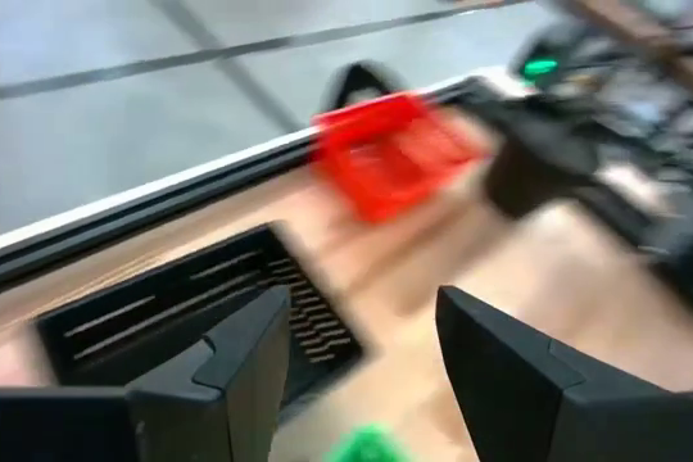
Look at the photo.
Give the up/down error between the gripper's forward axis and the black basket near x=122, y=329, measured in the wrist camera view. Give it in millimetres. Leave out the unit. Count down as positive.
Answer: 107
How far the fingers are from the red basket near x=390, y=153 (millimetres)? Leave out the unit.
Answer: 421
how far is the black basket near x=122, y=329 in front of gripper along the direction its pointing
Give it in millimetres. Leave out the unit.
Answer: 154
Do we move right or left to line up with the black basket near x=122, y=329?
Answer: left
